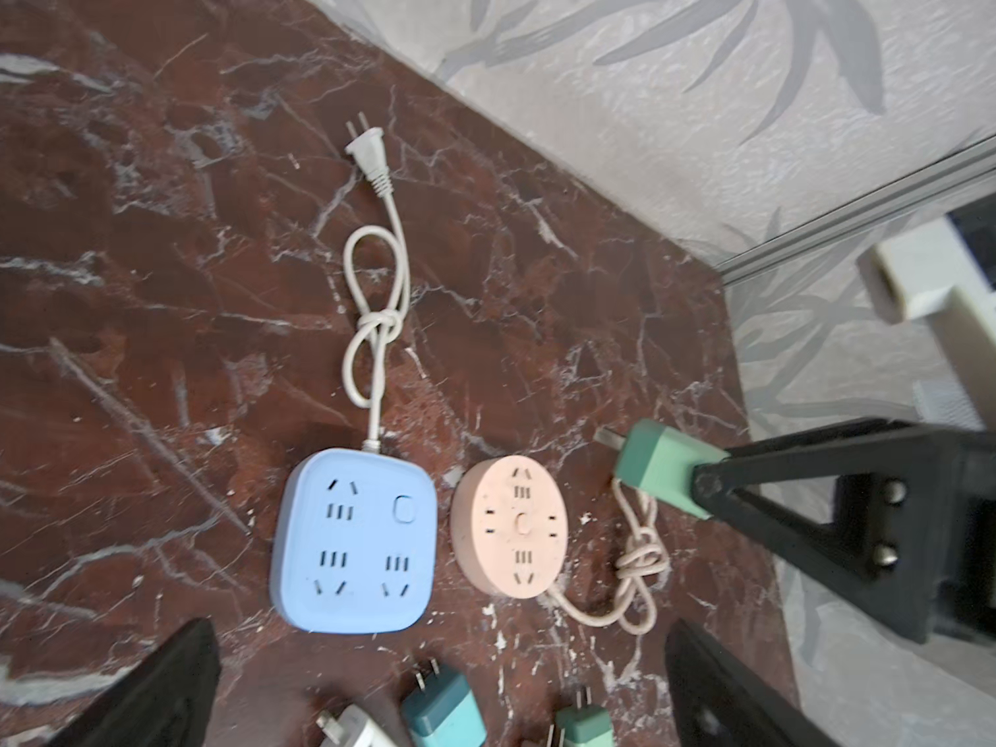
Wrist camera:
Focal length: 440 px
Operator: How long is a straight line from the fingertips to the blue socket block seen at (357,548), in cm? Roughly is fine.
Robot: 19
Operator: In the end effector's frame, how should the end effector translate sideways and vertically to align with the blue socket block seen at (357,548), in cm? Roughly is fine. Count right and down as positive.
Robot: -5, 11
